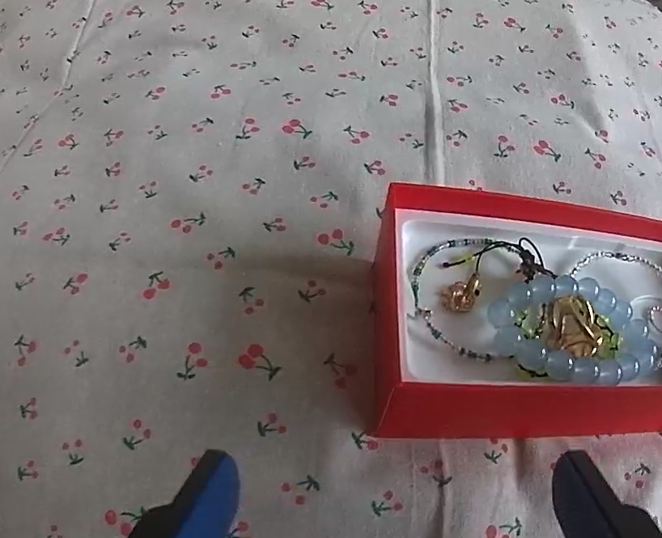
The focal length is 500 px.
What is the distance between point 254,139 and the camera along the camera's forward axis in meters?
0.29

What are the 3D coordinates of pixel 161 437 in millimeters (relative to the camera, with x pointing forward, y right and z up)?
(190, -72, -67)

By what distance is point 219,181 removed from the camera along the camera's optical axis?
10.75 inches

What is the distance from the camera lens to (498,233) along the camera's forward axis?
0.21 meters

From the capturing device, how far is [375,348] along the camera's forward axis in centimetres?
21.7

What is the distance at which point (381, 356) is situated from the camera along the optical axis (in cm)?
19.2

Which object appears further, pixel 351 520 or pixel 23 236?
pixel 23 236

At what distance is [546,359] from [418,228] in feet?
0.26

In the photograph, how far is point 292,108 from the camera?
30.3cm

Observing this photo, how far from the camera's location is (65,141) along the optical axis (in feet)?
0.98

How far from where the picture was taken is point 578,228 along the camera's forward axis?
0.709ft

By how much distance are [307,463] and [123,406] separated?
0.08 meters

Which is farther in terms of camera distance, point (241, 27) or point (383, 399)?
point (241, 27)

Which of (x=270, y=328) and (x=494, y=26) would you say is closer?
(x=270, y=328)

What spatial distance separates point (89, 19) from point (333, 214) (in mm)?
309

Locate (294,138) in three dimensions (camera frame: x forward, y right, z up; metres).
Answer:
(0.288, -0.023, 0.077)

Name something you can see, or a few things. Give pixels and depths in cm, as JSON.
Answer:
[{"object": "red box", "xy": [544, 408], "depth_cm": 16.8}, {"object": "bed", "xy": [170, 184], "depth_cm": 27.3}]

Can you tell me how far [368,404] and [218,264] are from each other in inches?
3.86
